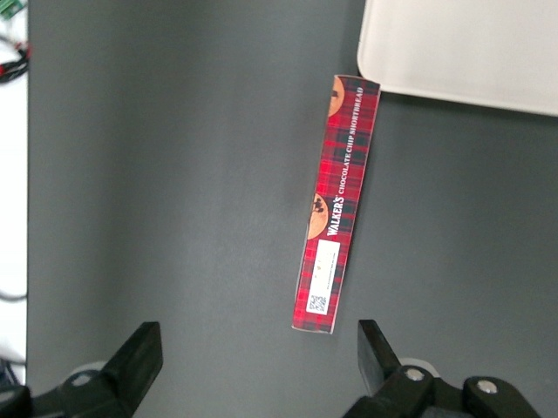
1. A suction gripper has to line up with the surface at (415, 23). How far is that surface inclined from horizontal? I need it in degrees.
1
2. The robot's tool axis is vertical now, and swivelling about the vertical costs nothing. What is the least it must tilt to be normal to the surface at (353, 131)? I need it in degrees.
1
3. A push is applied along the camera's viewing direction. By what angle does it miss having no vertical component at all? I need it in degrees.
81
